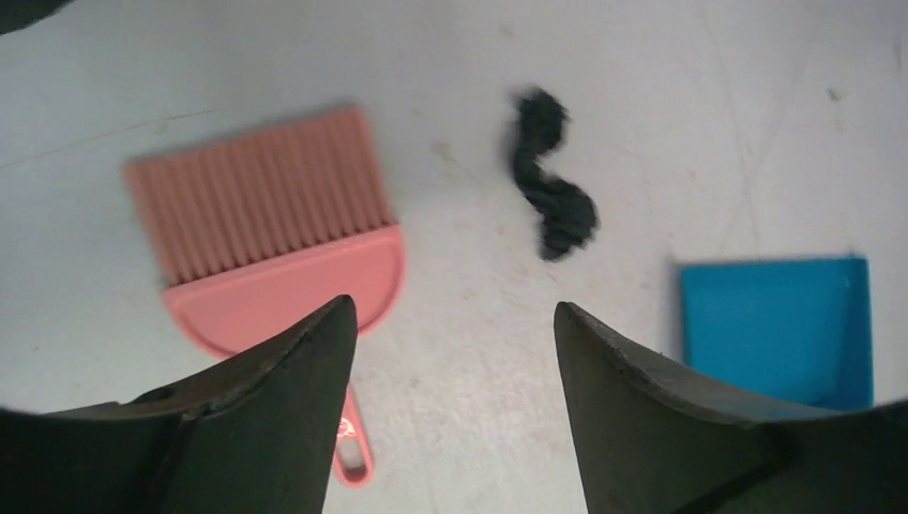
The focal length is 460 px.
Question: Left/right offset of the brush handle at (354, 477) with respect to the end effector? A rough figure will do.
Answer: 5 centimetres to the left, more or less.

Question: Relative to the hand, does the blue dustpan fall on the left or right?
Answer: Right for the blue dustpan.

Question: The black scrap at (559, 200) — how far ahead of the fingertips along the approach axis? A rough figure will do.
Answer: It's 10 centimetres.

Question: How much reach is still needed along the approach axis to get level with the blue dustpan? A rough figure will do.
Answer: About 7 centimetres.

